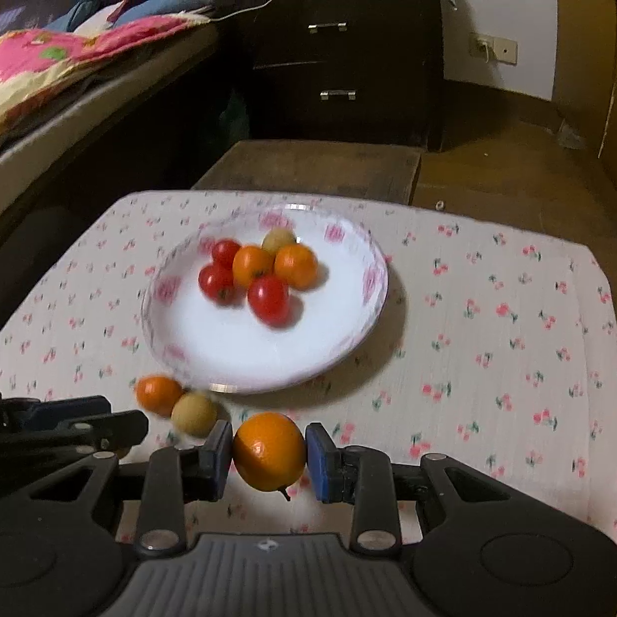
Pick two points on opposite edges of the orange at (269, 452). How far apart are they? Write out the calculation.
True size ≈ 3.1 cm
Edge pixels: (269, 412), (269, 491)
Size in the image = 491 - 412 = 79 px
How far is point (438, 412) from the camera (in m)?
0.217
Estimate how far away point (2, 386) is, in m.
0.308
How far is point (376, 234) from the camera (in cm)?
31.1
